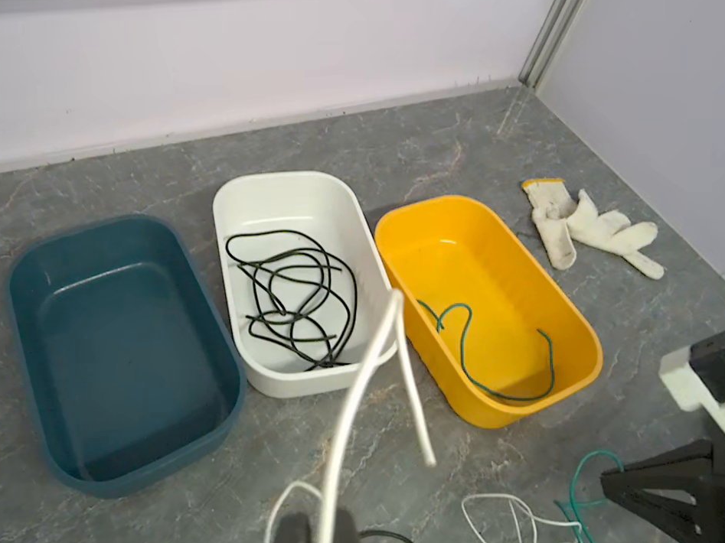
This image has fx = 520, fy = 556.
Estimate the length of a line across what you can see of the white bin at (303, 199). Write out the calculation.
True size: about 17.3 cm
Opposite edges: (225, 293), (383, 269)
Size in pixels = sqrt((383 - 225)^2 + (293 - 269)^2) = 160 px
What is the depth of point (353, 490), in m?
0.46
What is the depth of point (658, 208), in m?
0.80
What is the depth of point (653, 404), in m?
0.56
